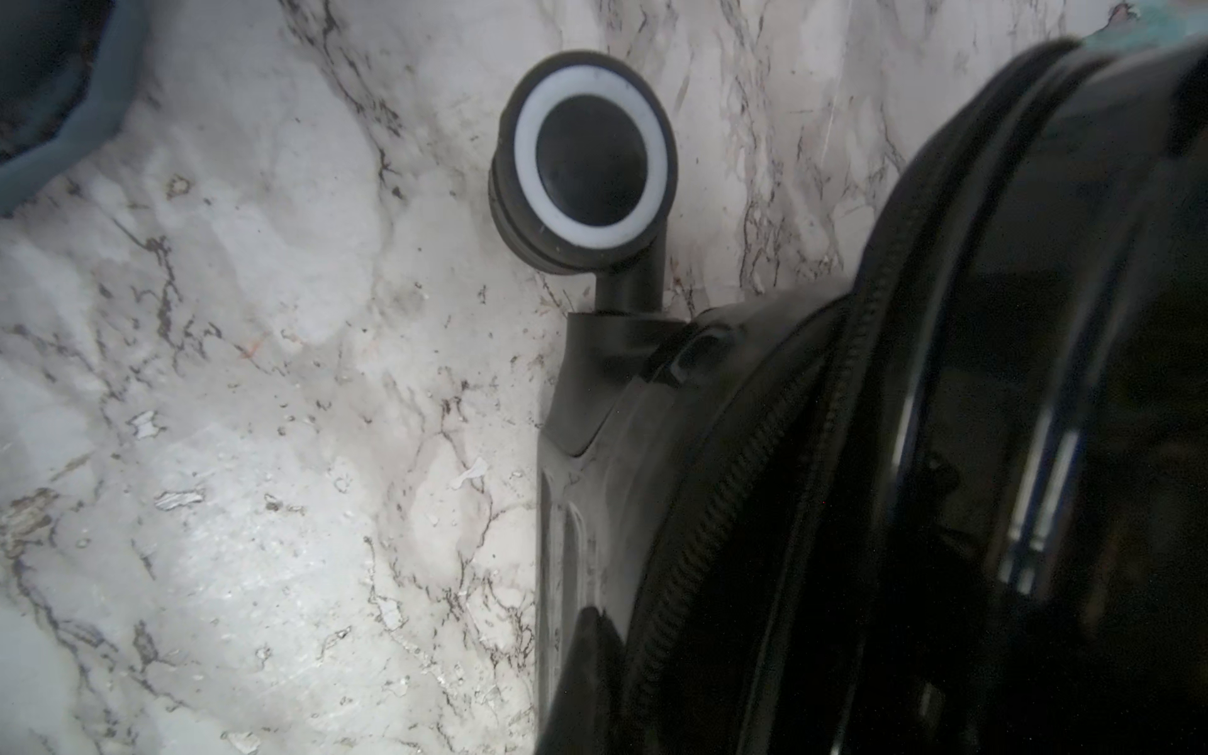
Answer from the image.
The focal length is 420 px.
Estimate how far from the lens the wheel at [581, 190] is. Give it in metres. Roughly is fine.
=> 0.12
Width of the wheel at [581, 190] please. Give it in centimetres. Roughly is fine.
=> 5
